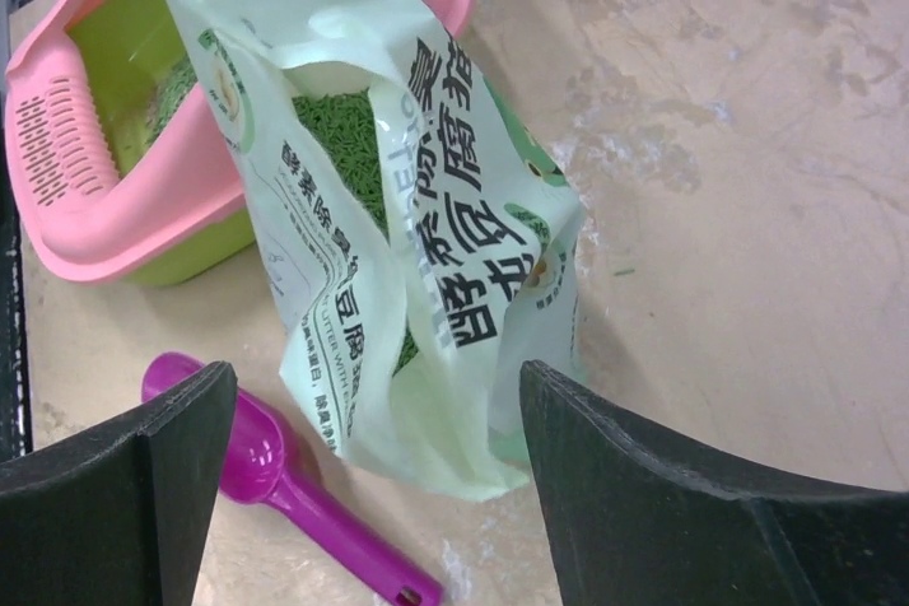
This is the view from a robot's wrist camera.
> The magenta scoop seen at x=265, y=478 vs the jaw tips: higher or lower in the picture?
Lower.
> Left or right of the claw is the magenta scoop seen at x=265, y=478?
Left.
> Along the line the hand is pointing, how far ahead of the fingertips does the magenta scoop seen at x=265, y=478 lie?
4.7 cm.
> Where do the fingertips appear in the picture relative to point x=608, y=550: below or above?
Above.
